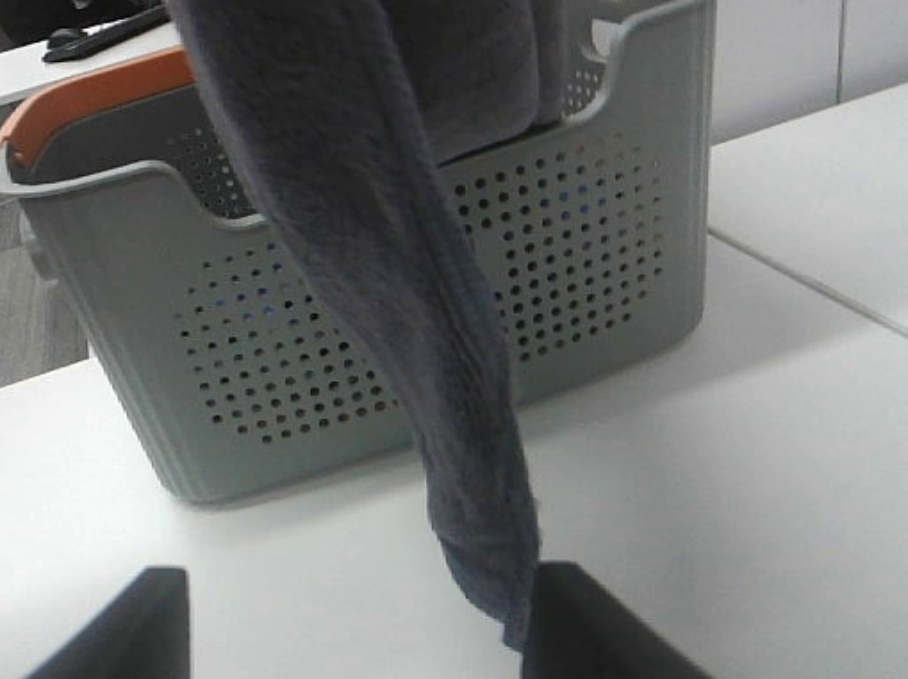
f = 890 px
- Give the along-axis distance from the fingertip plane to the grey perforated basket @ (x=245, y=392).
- Something like 30 centimetres.
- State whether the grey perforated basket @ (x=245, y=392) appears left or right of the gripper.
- Left, as far as I can tell.
